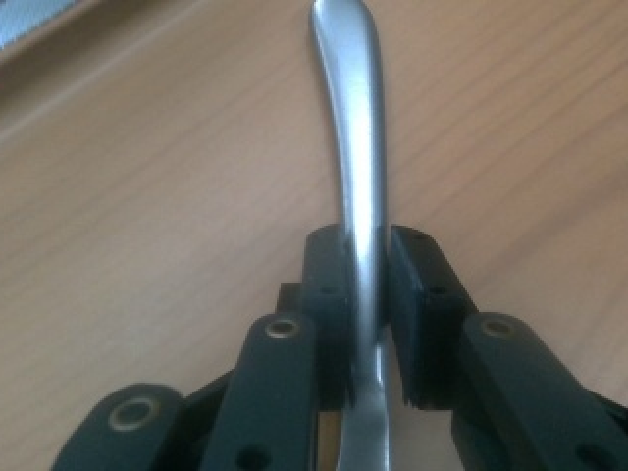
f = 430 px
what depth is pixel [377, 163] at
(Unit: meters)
0.100 m
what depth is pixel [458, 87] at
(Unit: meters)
0.127 m
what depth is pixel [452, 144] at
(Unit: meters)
0.123 m
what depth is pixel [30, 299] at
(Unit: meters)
0.107 m
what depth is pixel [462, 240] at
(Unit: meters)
0.118 m
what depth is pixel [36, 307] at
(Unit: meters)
0.107 m
